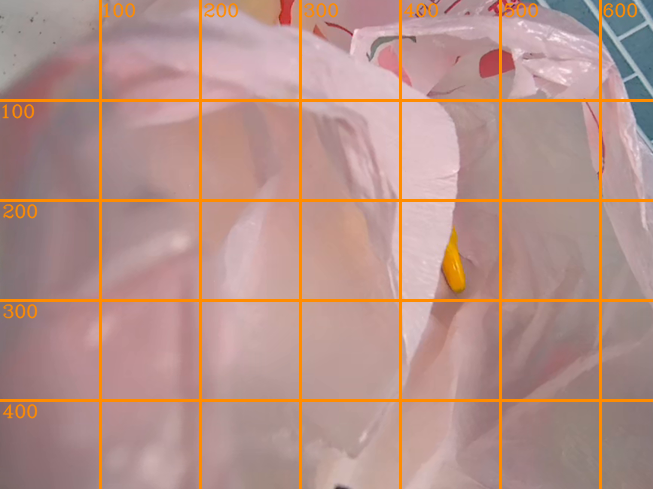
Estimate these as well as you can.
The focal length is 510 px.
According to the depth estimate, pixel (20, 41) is 24.3 centimeters from the camera.
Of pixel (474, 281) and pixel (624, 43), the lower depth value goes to pixel (474, 281).
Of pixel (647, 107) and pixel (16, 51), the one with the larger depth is pixel (647, 107).
